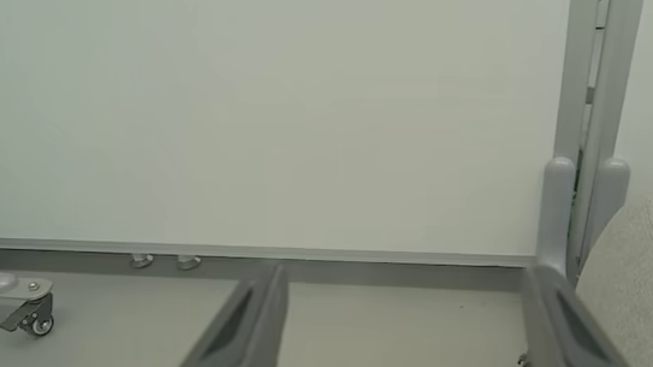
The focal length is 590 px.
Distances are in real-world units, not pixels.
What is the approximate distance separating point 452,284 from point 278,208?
296 millimetres

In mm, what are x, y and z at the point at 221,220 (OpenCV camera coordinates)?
(-157, 59, 921)

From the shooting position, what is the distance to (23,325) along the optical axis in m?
0.882

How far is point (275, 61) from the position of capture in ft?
2.589

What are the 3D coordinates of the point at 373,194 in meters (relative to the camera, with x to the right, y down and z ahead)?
(0.068, 0.016, 0.844)

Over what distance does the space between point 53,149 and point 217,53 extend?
12.36 inches

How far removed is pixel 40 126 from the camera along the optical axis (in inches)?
35.84

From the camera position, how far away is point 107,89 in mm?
858

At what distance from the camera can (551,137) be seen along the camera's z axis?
75.3 cm

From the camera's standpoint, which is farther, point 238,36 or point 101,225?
point 101,225

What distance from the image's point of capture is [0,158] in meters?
0.950

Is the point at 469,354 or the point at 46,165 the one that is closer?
the point at 469,354

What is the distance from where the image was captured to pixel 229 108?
0.832 m

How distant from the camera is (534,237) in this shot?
82.0 centimetres

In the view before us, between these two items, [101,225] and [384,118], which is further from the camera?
[101,225]

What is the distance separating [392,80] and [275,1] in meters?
0.172

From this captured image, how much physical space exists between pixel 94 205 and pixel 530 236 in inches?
26.21

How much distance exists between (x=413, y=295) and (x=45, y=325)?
55.4cm

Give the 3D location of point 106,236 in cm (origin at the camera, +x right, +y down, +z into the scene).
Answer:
(-35.0, 8.7, 98.1)

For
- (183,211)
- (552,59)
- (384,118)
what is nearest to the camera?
(552,59)

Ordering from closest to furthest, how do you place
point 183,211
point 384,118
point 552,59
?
point 552,59
point 384,118
point 183,211

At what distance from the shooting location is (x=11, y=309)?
93.6 cm

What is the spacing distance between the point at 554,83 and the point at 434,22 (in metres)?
0.167
